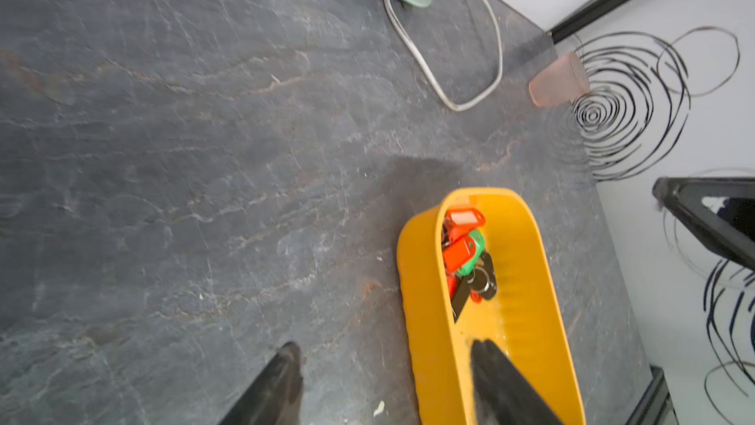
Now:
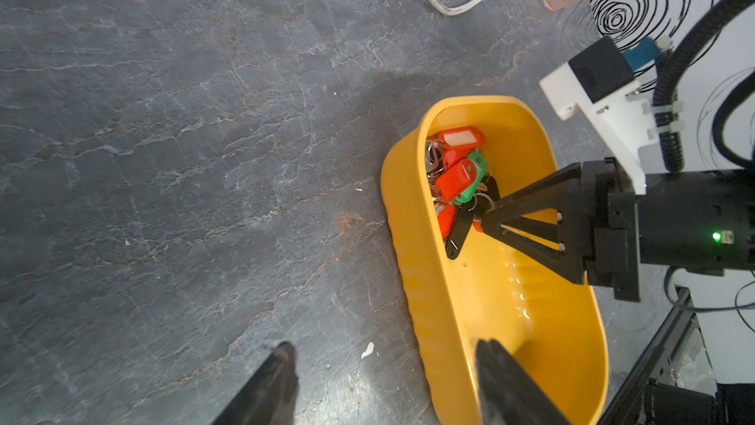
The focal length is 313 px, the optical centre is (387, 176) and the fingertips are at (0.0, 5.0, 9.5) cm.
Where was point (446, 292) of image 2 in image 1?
[451, 348]
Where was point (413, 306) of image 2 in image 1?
[416, 367]
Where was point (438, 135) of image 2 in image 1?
[447, 214]
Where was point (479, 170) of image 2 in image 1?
[478, 247]
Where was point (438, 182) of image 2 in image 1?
[444, 256]
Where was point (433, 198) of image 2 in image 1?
[443, 266]
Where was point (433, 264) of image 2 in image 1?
[441, 323]
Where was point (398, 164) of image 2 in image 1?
[415, 236]
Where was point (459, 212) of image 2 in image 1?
[460, 283]
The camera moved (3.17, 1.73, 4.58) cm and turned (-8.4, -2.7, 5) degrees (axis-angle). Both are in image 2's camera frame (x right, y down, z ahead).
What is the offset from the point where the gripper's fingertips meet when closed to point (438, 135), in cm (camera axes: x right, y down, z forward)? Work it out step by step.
Same point in image 1: (447, 214)
Lens distortion: small, but non-square pixels can throw off triangulation
Depth by eye ≈ 27.2 cm
Right of the camera ≈ 4.5 cm
Down from the camera ≈ -3.3 cm
Offset = (right, down, depth) − fingertips = (4.5, -3.3, 27.2) − (0.0, 5.0, 9.5) = (4.5, -8.3, 17.7) cm
Between the fingers? no
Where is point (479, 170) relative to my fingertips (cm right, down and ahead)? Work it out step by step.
Same point in image 1: (478, 247)
Lens distortion: small, but non-square pixels can throw off triangulation
Depth by eye ≈ 28.8 cm
Right of the camera = (x − centre x) × depth ÷ focal length = (479 − 387) × 28.8 ÷ 313 = 8.5 cm
Down from the camera = (y − centre y) × depth ÷ focal length = (170 − 176) × 28.8 ÷ 313 = -0.6 cm
Offset = (right, down, depth) − fingertips = (8.5, -0.6, 28.8) − (0.0, 5.0, 9.5) = (8.5, -5.6, 19.3) cm
Between the fingers? no
